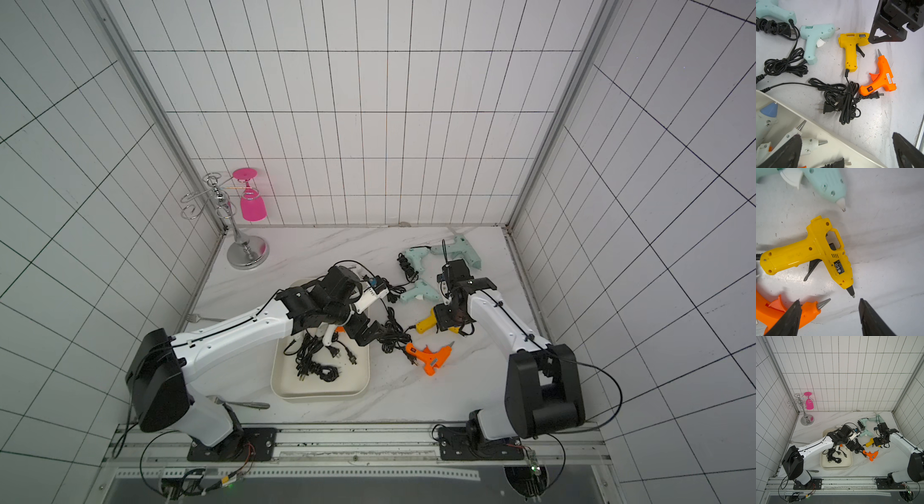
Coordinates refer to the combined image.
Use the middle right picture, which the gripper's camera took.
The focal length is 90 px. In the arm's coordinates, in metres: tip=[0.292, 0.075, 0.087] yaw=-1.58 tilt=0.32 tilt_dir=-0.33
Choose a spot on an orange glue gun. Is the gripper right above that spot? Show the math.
Orange glue gun: at (758, 306)
Spot straight below the gripper: (827, 275)
Error right in the image ≈ -0.104 m
Error up in the image ≈ -0.032 m
Image right, in the arm's axes = (cos(yaw), sin(yaw)) = (cos(-1.58), sin(-1.58)) = (-0.009, -1.000)
Image up, in the arm's axes = (-sin(yaw), cos(yaw)) = (1.000, -0.009)
Move = error right * image right + error up * image up = -0.104 * (-0.009, -1.000) + (-0.032) * (1.000, -0.009) = (-0.031, 0.104) m
Target = tip + move = (0.292, 0.075) + (-0.031, 0.104) = (0.261, 0.179) m
Distance to move = sqrt((-0.031)^2 + 0.104^2) = 0.109 m
Lined up (within 0.02 m)? 0.109 >= 0.02, so no
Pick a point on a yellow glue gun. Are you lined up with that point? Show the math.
Yellow glue gun: at (816, 253)
Spot straight below the gripper: (827, 275)
Error right in the image ≈ -0.017 m
Error up in the image ≈ 0.043 m
Image right, in the arm's axes = (cos(yaw), sin(yaw)) = (cos(-1.58), sin(-1.58)) = (-0.009, -1.000)
Image up, in the arm's axes = (-sin(yaw), cos(yaw)) = (1.000, -0.009)
Move = error right * image right + error up * image up = -0.017 * (-0.009, -1.000) + 0.043 * (1.000, -0.009) = (0.043, 0.017) m
Target = tip + move = (0.292, 0.075) + (0.043, 0.017) = (0.335, 0.092) m
Distance to move = sqrt(0.043^2 + 0.017^2) = 0.046 m
Lined up (within 0.02 m)? 0.046 >= 0.02, so no
